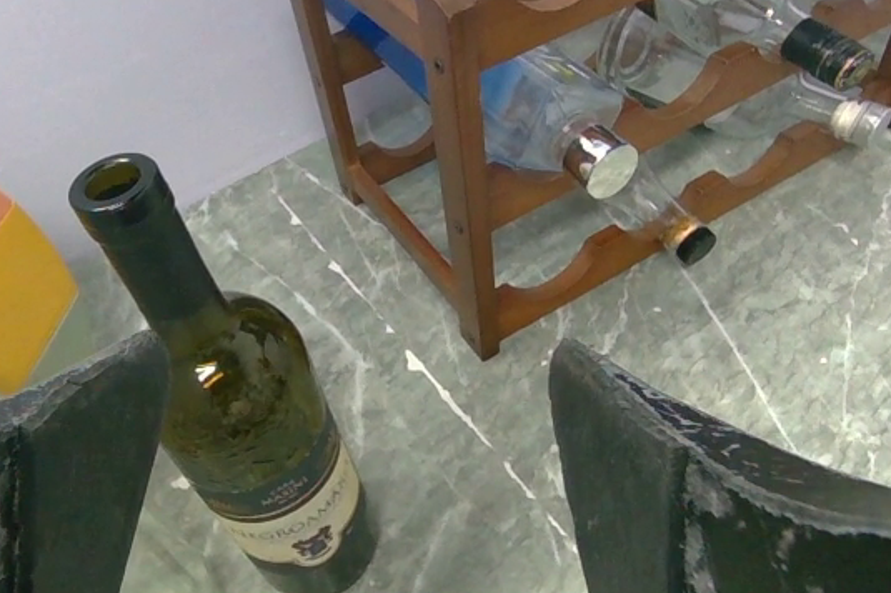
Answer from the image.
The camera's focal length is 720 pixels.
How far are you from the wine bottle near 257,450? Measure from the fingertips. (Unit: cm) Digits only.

15.7

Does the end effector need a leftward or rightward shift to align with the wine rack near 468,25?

right

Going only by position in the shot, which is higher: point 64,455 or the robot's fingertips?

the robot's fingertips

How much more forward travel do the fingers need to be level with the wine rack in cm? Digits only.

21.2

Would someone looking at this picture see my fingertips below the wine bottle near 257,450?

no

